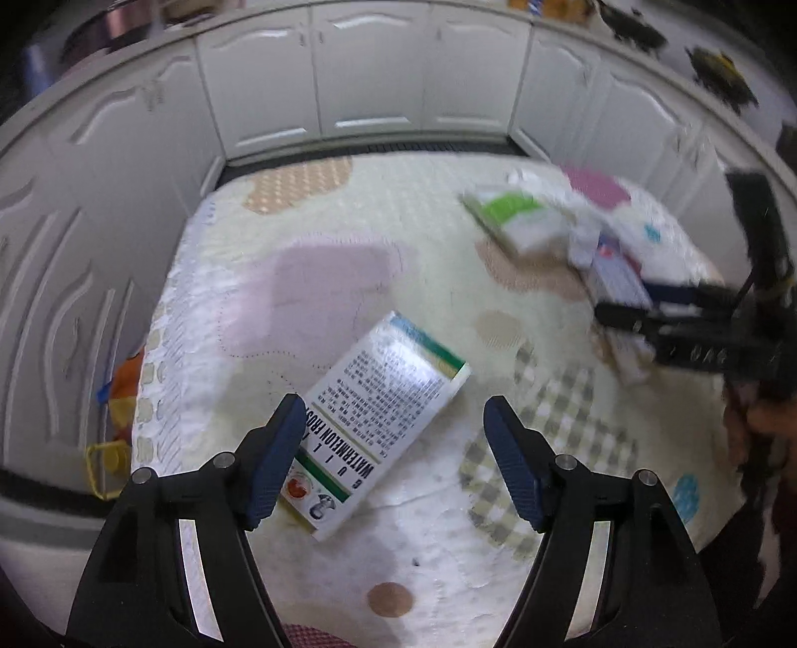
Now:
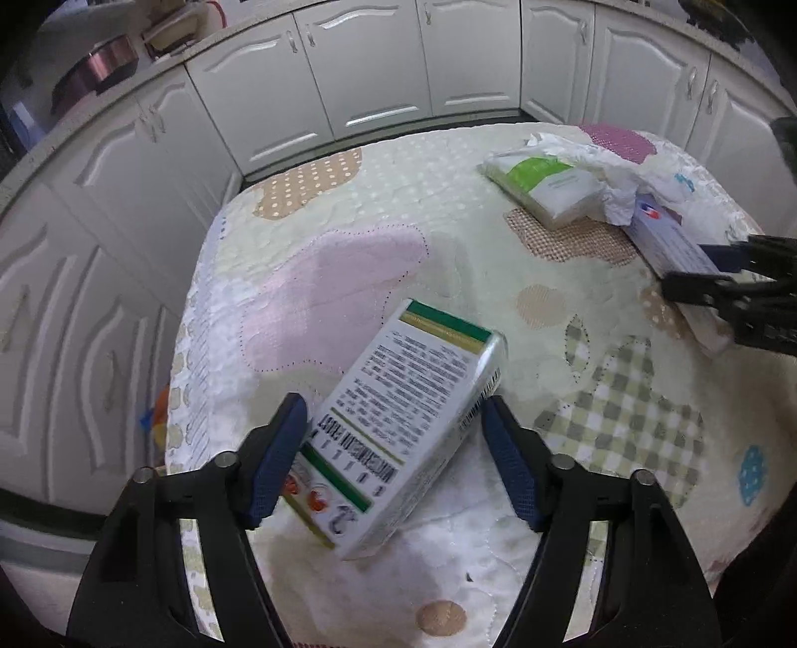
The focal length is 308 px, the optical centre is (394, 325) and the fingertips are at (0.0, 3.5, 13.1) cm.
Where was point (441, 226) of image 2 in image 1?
[417, 245]
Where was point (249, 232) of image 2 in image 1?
[237, 222]
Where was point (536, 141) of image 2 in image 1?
[517, 178]
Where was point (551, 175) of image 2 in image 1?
[524, 213]
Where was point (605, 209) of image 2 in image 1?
[569, 249]
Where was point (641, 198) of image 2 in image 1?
[604, 243]
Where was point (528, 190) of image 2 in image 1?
[500, 224]
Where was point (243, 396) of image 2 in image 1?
[217, 379]
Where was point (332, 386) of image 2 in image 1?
[308, 380]
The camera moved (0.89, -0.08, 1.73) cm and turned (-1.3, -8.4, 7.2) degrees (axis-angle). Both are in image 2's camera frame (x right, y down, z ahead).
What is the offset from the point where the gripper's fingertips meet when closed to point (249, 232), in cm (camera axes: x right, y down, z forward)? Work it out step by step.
In image 1: (237, 222)
Lens distortion: too large to triangulate
Estimated depth ≈ 22.1 cm
Right of the camera ≈ -11.7 cm
Down from the camera ≈ -7.6 cm
From the fingertips = (right, down, depth) - fingertips = (-11.7, -7.6, 22.1) - (0.0, 3.5, 13.1) = (-11.7, -11.1, 9.0) cm
Is that point where the fingertips would close? no
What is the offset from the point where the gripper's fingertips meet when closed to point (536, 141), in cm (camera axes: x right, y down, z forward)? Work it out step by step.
In image 1: (517, 178)
Lens distortion: too large to triangulate
Estimated depth ≈ 21.0 cm
Right of the camera ≈ 12.3 cm
Down from the camera ≈ -15.9 cm
From the fingertips = (right, down, depth) - fingertips = (12.3, -15.9, 21.0) - (0.0, 3.5, 13.1) = (12.3, -19.4, 7.9) cm
Is that point where the fingertips would close? no
